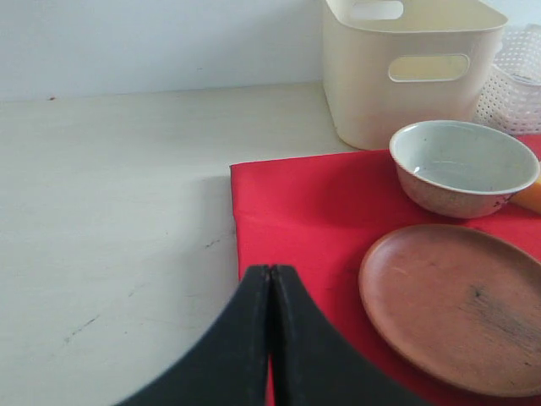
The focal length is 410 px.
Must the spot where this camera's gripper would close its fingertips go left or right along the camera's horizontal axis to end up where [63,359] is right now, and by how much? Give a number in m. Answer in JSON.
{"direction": "left", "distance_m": 0.143}

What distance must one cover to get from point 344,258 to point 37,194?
1.073 ft

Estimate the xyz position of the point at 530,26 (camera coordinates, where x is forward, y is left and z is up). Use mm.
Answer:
(603, -376, 226)

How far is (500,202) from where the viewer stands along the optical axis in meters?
0.344

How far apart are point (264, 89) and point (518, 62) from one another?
15.05 inches

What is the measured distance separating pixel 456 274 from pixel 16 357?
0.323m

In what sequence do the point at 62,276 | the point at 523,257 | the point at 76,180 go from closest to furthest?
1. the point at 523,257
2. the point at 62,276
3. the point at 76,180

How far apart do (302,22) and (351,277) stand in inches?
16.80

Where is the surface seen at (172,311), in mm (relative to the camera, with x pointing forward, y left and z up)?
(317, 74, -97)

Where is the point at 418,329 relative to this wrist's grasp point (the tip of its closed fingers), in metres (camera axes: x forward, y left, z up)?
(0.163, -0.099, -0.066)

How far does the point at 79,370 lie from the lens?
282 mm

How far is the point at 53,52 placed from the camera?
604mm

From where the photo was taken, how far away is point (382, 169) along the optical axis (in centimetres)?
44.4

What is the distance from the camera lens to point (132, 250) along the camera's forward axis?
0.372 m

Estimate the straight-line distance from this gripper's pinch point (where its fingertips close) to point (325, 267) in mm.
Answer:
225

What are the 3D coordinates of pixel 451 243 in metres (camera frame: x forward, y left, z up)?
(0.341, -0.149, -0.048)

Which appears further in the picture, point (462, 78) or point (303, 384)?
point (462, 78)

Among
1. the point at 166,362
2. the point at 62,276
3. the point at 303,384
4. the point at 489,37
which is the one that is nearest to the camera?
the point at 303,384

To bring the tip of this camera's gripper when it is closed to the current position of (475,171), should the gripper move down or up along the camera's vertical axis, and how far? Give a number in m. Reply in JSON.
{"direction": "up", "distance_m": 0.045}

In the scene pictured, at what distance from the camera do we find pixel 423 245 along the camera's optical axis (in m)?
0.342

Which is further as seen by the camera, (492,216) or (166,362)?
(492,216)

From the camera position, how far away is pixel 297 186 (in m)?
0.428

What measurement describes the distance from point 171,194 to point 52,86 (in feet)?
1.104

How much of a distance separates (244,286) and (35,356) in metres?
0.265

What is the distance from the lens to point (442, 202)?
1.170ft

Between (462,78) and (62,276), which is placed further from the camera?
(462,78)

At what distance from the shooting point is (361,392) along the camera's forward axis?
0.201 ft
